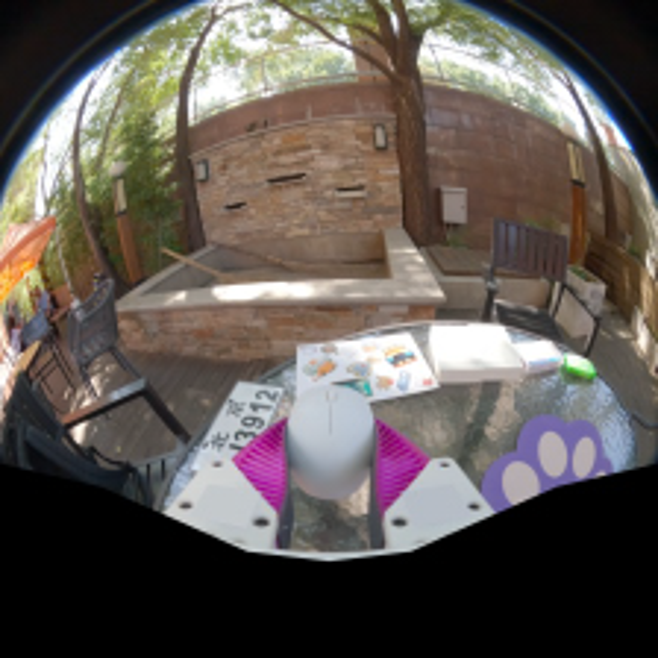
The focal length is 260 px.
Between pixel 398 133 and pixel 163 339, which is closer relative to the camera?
pixel 163 339

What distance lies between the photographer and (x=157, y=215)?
96.80 inches

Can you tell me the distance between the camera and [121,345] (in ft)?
6.343

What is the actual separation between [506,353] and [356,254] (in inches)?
109.01

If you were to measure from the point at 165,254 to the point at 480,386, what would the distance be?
3.587m

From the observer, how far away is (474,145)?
7.091 ft

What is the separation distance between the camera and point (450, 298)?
2.004 metres

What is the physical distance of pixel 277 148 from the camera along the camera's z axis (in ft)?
7.970

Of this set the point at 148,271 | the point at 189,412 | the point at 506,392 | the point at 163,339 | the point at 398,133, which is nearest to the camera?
the point at 506,392

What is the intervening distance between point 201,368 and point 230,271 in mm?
2043

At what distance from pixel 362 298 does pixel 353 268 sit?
5.627 feet

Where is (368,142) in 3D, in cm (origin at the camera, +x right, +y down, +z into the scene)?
(43.2, -204.9, 226.3)

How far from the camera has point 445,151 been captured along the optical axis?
2312 mm

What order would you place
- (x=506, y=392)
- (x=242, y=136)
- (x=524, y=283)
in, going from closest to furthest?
(x=506, y=392)
(x=524, y=283)
(x=242, y=136)

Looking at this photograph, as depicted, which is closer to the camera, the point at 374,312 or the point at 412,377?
the point at 412,377

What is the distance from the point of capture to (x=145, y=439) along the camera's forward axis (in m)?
1.096

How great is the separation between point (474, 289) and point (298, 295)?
4.979 ft

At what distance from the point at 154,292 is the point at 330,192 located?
2192mm

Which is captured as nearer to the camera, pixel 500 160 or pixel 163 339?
pixel 163 339

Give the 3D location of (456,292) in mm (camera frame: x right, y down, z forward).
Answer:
(1068, -301, 1959)

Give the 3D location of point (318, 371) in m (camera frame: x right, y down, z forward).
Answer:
(-0.017, 0.070, 0.410)

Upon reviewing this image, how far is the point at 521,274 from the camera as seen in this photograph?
186.2 centimetres

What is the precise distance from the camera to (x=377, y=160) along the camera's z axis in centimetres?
236.2
